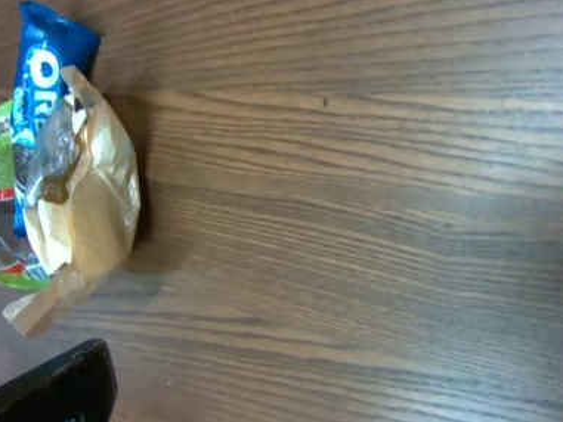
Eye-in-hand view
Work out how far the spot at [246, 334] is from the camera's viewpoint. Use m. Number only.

0.373

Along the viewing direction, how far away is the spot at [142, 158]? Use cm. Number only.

41.3

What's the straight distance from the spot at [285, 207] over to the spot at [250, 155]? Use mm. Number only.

46

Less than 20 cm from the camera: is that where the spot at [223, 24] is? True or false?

false

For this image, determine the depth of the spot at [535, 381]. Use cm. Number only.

25.6

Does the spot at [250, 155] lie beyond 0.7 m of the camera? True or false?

false

